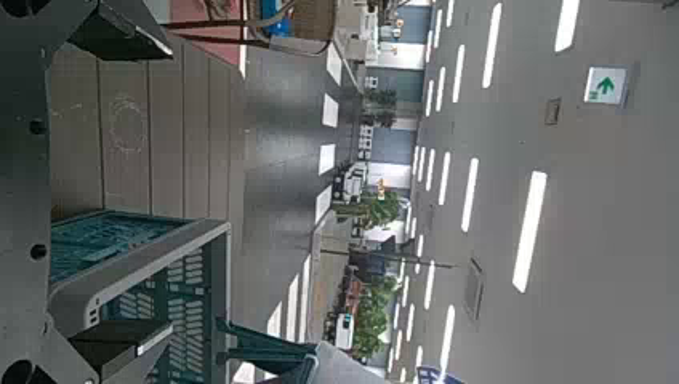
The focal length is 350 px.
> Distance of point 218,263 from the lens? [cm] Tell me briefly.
I'd estimate 42 cm.
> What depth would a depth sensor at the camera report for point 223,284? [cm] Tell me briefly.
Roughly 43 cm from the viewpoint.
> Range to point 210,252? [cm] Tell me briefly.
About 42 cm.
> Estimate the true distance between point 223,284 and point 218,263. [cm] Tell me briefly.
Around 3 cm, point to point.
